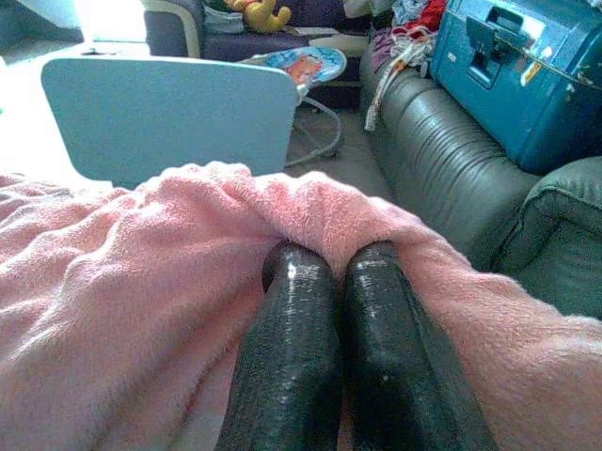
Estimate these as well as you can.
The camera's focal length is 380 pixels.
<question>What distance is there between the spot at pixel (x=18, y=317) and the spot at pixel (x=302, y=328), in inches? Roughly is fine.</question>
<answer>~3in</answer>
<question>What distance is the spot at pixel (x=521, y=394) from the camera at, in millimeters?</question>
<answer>About 72mm from the camera.</answer>
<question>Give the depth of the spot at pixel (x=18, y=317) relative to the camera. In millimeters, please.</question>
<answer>Maybe 91mm.</answer>
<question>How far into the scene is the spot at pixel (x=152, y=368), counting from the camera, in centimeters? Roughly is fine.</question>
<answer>That's 8cm.</answer>
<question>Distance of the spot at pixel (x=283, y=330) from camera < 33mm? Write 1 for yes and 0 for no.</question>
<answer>0</answer>
